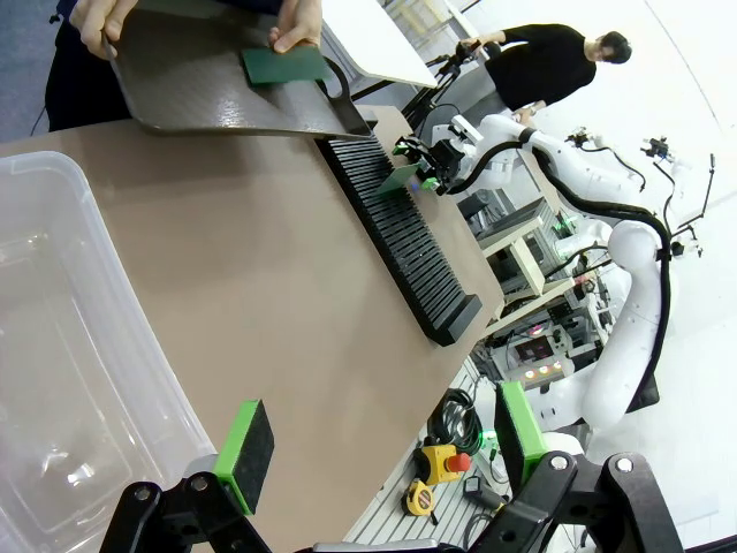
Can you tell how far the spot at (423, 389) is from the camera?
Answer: ~0.690 meters
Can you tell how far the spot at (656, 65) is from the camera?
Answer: ~2.652 meters
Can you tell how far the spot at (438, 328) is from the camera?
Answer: ~0.748 meters
